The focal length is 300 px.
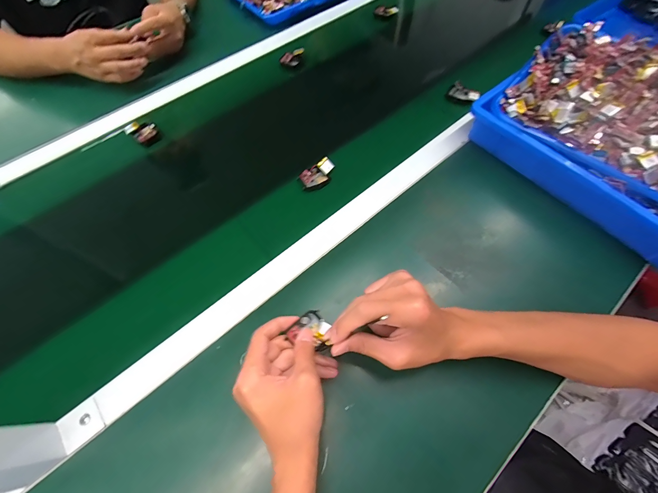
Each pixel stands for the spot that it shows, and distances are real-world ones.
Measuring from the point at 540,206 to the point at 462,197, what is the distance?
0.374ft

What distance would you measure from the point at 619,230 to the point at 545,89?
22.2 centimetres

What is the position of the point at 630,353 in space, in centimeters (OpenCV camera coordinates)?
(29.8, 10.5, 29.2)

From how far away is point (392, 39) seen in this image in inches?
87.41

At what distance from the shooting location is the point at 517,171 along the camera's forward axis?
0.47 m

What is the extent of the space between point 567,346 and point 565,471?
22.7cm

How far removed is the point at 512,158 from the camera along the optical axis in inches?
17.86

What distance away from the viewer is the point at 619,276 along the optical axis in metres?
0.40

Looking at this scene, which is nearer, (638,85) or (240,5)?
(638,85)

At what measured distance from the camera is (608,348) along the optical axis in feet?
0.97

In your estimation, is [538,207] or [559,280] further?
[538,207]

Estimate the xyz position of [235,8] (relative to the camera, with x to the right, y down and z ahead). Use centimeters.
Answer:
(-21.8, -55.7, 69.1)

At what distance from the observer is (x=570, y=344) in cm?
30.1

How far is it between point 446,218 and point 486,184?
0.08 meters

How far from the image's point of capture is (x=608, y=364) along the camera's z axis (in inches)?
11.65

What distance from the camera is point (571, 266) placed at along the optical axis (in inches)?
16.66

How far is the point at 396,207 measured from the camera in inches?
21.12

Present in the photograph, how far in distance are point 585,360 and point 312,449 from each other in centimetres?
28.4

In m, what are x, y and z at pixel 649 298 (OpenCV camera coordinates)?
(1.101, 0.179, 1.017)

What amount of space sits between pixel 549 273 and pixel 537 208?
0.11m

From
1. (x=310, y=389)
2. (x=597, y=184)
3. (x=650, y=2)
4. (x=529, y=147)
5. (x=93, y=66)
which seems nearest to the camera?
(x=310, y=389)

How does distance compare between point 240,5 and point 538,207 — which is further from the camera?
point 240,5

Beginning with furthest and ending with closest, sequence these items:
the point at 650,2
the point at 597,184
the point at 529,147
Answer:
the point at 650,2 > the point at 529,147 > the point at 597,184
